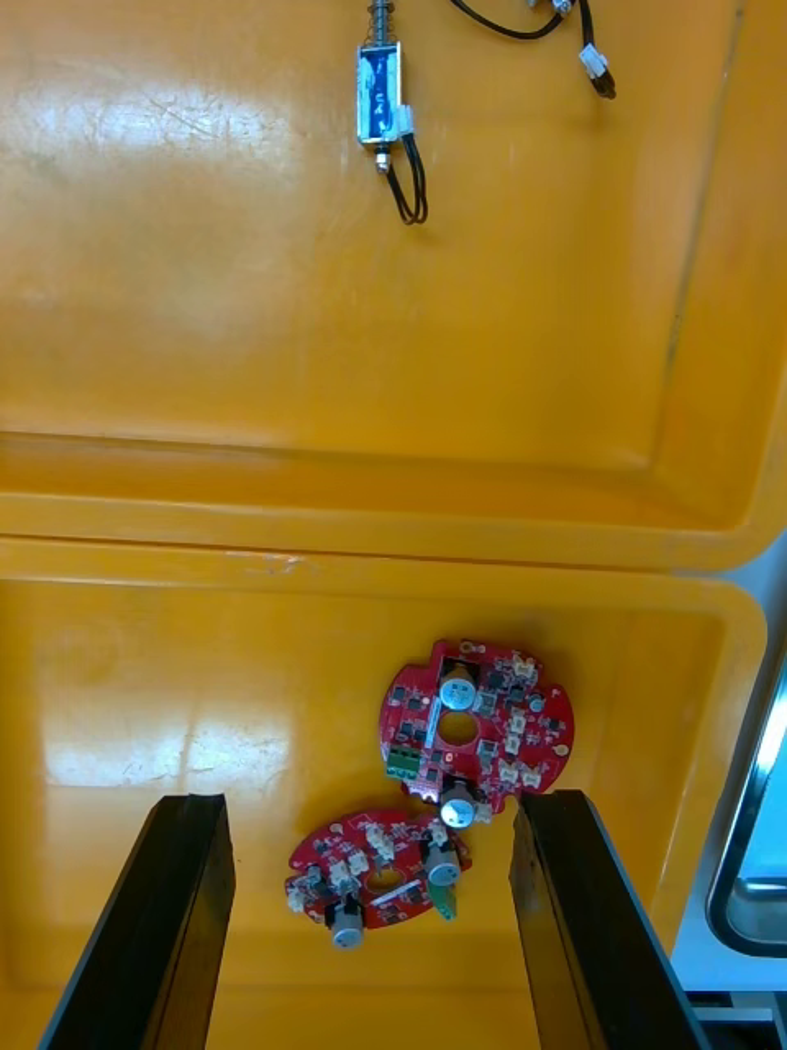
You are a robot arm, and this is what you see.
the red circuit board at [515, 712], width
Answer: 3.6 in
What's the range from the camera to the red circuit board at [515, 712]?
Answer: 11.7 in
